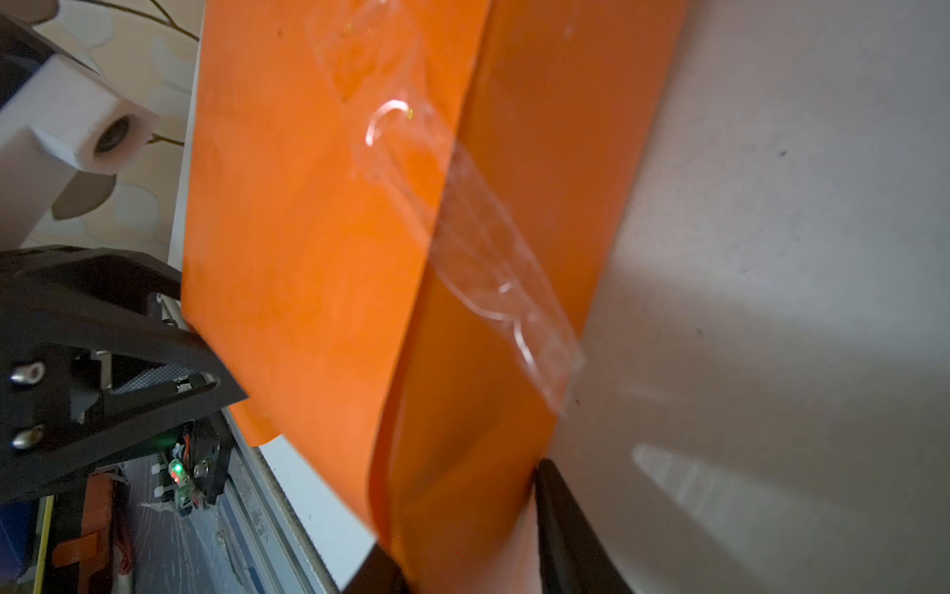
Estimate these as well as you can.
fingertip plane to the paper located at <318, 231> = 1 cm
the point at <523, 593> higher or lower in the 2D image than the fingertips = Lower
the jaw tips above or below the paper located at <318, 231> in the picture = Below
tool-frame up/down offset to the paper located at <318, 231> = Up 6 cm
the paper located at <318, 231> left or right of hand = Left
